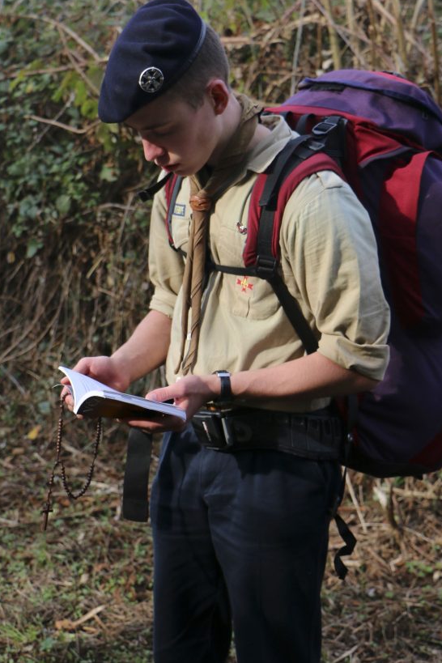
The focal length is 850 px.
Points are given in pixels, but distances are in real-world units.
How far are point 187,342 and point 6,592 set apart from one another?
2.20 metres

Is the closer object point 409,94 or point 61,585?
point 409,94

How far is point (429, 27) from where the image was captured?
13.8 ft

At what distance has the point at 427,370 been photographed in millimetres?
2022

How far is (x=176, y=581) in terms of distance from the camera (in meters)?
2.04

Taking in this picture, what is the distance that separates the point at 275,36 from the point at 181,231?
2.67m

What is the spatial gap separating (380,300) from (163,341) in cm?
69

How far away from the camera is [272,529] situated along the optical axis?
1.86 meters

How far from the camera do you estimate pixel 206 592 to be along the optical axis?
6.76 ft

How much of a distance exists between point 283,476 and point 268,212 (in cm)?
58

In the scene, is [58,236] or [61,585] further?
[58,236]

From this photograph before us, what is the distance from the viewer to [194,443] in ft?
6.63

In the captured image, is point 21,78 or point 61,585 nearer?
point 61,585

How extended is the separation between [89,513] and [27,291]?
1.71 m

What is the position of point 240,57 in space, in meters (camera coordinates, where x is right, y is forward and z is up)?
(0.11, 4.55, 1.46)

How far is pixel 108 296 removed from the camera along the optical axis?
507cm

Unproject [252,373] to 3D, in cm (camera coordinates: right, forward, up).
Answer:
(7, 182, -9)

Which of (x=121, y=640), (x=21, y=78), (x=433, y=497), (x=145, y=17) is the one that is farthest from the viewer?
(x=21, y=78)

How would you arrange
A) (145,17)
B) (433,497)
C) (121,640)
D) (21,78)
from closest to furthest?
1. (145,17)
2. (121,640)
3. (433,497)
4. (21,78)

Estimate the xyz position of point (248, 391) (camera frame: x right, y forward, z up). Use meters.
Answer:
(0.06, 1.81, -0.13)

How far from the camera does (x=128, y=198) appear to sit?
4916 mm

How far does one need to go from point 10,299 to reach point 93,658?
282 cm

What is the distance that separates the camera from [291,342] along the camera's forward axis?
188cm
